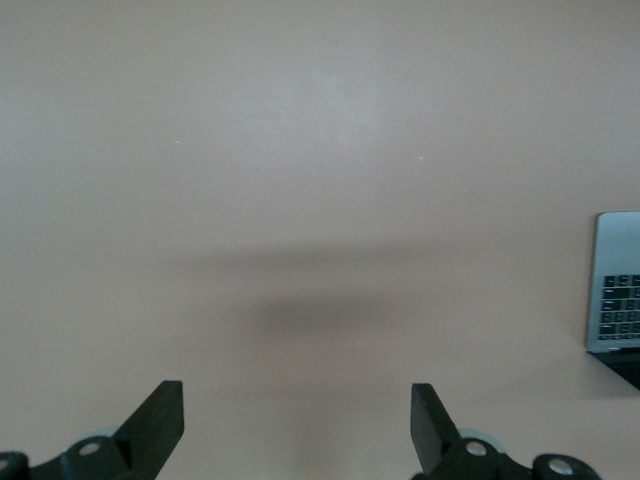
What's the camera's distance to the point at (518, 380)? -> Close to 0.59 m.
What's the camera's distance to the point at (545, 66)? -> Close to 0.51 m.
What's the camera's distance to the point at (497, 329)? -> Close to 0.57 m.
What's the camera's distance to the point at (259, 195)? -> Close to 0.53 m.
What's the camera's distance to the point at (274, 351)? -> Close to 0.57 m.
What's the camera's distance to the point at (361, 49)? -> Close to 0.50 m.
